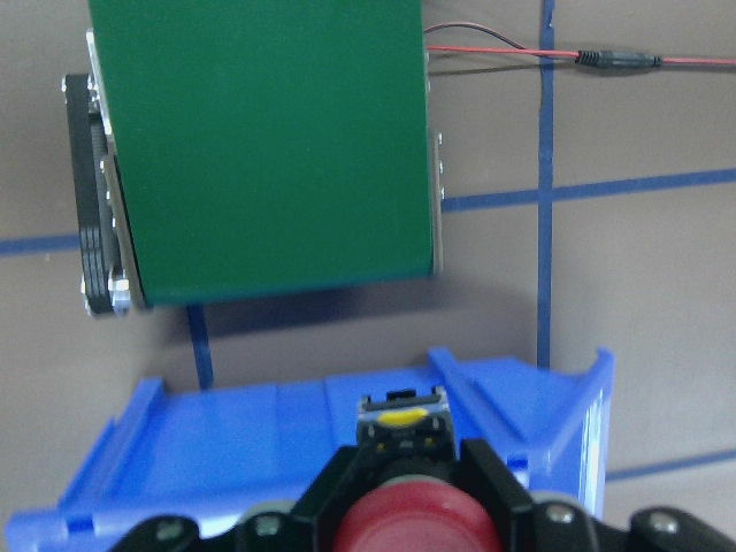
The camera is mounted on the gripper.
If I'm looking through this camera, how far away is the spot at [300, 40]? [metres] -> 0.249
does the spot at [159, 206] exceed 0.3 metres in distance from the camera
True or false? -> False
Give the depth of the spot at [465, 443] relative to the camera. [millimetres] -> 147
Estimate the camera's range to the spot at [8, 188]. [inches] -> 12.1
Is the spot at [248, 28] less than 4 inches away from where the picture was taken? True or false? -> False
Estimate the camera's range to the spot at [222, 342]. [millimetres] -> 349
